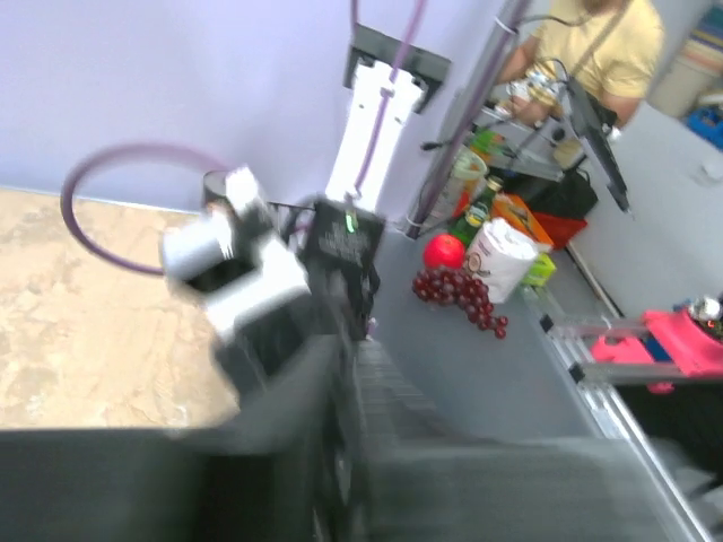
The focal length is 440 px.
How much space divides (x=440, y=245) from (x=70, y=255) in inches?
23.32

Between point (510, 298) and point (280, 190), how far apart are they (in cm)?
49.5

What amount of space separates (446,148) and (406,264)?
0.228 metres

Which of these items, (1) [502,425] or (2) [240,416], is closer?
(2) [240,416]

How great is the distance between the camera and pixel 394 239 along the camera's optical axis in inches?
35.37

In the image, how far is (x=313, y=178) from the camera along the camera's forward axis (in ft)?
2.712

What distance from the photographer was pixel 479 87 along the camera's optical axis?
727 mm

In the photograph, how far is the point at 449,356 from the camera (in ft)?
2.319

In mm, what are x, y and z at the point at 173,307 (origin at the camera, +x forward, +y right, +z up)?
(614, -274, -46)

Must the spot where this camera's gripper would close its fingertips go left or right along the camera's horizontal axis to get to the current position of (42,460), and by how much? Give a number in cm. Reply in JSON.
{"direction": "left", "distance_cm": 1.6}

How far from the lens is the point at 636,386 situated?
84.4 cm

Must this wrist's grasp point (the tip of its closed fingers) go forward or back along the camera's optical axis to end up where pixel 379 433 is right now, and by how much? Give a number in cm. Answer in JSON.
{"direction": "back", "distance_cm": 7.5}

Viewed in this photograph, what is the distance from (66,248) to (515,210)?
855 mm

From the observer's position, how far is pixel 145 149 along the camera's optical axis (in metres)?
0.725

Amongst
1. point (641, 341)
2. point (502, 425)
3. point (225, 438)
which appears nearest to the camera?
point (225, 438)

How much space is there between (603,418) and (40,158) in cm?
100.7

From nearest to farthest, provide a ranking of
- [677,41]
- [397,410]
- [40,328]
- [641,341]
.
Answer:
[397,410], [40,328], [641,341], [677,41]

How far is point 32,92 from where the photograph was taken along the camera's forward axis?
636 mm

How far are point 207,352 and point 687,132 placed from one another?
101.45 inches

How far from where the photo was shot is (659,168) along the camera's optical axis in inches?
91.40

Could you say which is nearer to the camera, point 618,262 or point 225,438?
point 225,438

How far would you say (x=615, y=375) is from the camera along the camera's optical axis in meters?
0.771

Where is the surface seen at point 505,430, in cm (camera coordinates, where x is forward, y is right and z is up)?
(63.4, 19.8, -22.6)

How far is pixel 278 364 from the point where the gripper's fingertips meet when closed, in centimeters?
9.9

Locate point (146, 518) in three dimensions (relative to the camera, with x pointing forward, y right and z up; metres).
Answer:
(0.033, -0.017, -0.019)

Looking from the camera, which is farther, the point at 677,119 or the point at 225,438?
the point at 677,119

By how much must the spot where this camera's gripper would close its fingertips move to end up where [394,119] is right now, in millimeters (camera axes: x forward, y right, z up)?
(241, 31, 162)
